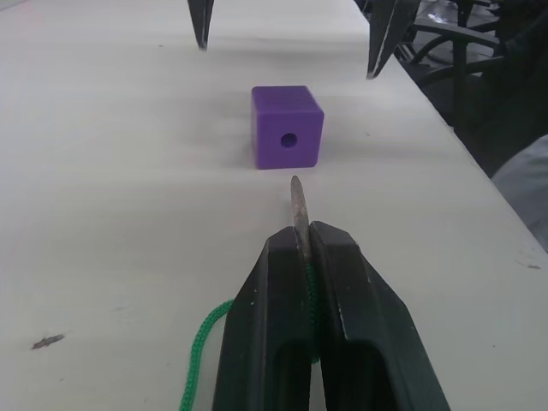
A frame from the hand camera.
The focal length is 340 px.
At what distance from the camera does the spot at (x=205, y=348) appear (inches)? approximately 3.8 in
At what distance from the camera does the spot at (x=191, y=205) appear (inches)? approximately 5.5 in
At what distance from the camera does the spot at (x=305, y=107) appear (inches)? approximately 5.8 in
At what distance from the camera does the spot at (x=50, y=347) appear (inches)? approximately 3.7 in
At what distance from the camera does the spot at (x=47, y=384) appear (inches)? approximately 3.4 in
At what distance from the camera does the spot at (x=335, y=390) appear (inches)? approximately 2.5 in
